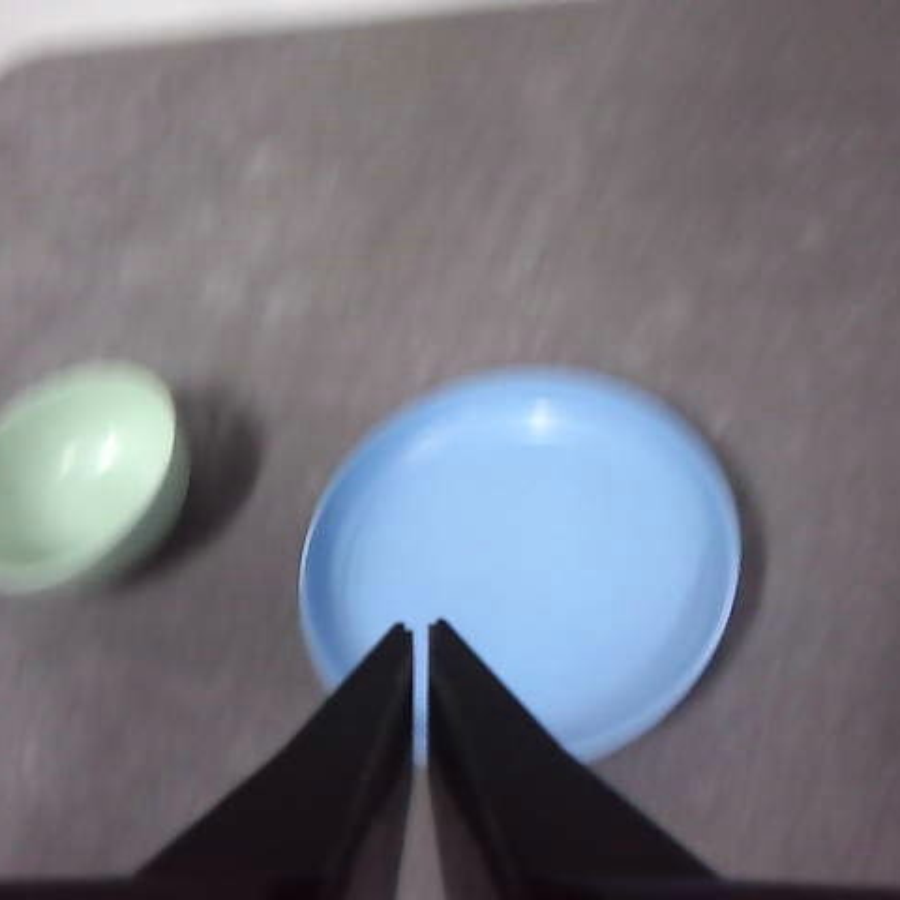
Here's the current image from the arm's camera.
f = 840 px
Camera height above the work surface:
14.3 in
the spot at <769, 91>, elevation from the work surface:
0.0 in
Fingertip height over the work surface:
9.9 in
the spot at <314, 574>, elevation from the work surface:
0.7 in
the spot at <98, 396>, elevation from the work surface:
1.6 in
